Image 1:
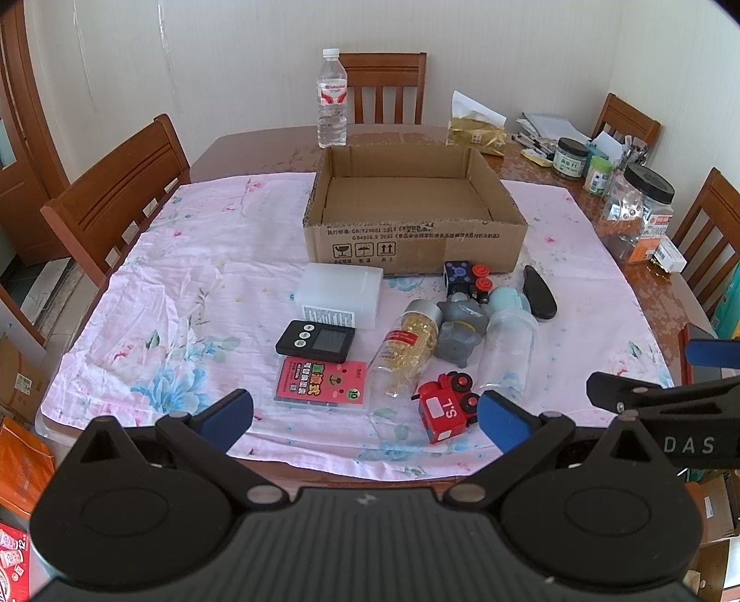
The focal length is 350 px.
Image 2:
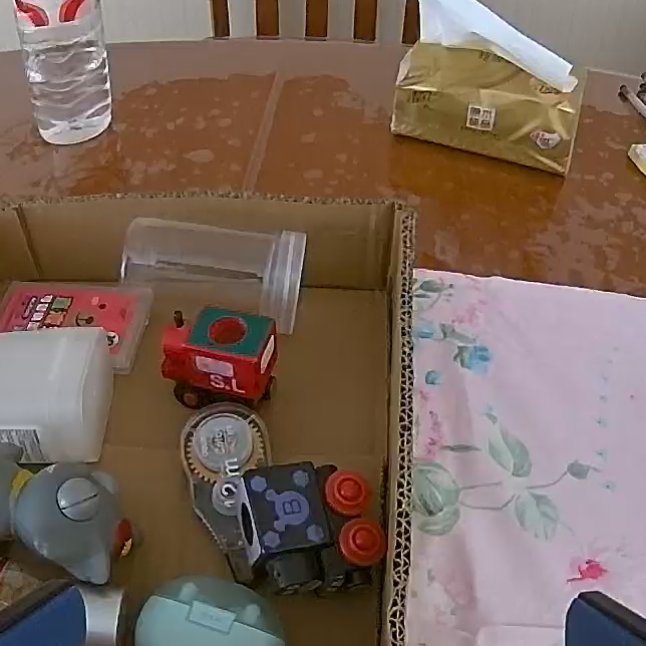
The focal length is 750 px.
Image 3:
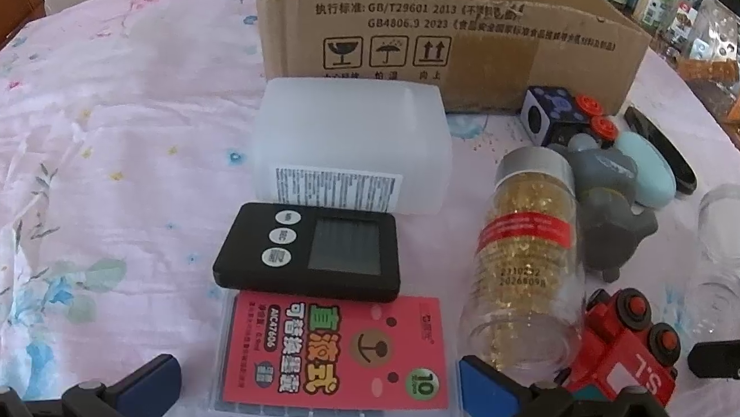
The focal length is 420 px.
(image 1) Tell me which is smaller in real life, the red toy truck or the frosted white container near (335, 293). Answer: red toy truck
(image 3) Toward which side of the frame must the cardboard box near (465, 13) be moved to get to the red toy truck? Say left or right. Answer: right
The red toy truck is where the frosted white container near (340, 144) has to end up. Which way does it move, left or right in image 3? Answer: right
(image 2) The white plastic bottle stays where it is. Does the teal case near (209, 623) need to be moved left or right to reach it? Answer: left
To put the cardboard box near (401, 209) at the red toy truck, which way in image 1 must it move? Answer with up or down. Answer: down
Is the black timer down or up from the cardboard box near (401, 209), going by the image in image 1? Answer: down
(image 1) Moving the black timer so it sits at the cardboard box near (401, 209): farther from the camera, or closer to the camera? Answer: farther
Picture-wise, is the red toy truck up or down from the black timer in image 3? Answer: down
